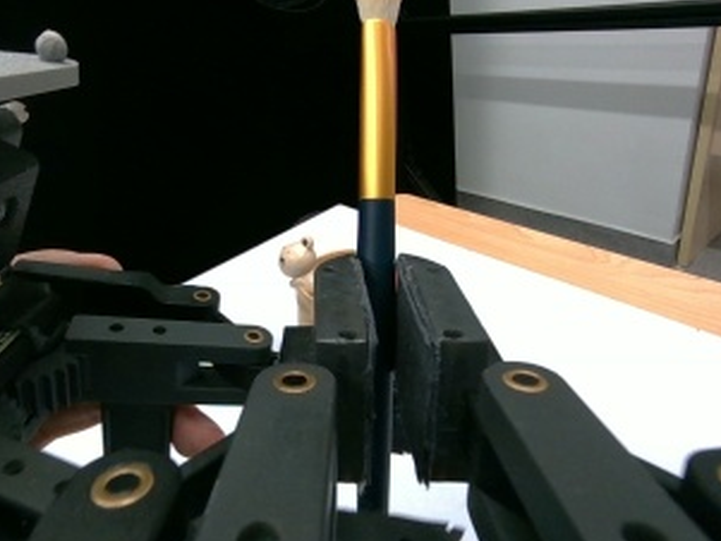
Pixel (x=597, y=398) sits 0.33 meters from the camera.
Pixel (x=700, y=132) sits 1.25 meters from the camera.
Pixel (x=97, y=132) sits 0.80 meters from the camera.
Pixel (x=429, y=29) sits 1.27 meters from the camera.
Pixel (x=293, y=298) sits 0.49 meters from the camera.
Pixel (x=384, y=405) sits 0.09 meters from the camera.
